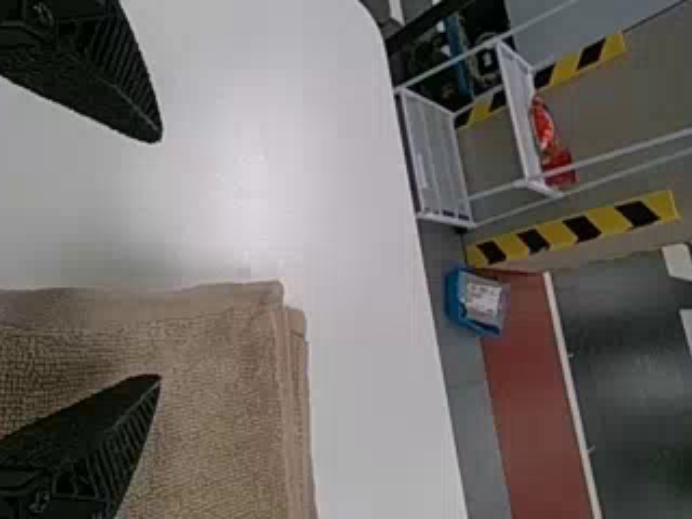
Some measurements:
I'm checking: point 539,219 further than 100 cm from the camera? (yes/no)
Yes
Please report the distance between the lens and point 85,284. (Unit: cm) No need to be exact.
21 cm
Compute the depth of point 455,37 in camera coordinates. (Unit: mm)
2207 mm
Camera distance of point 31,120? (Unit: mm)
209 mm
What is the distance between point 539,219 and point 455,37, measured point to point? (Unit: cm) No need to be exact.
99 cm
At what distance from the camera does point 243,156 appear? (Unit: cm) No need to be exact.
29 cm
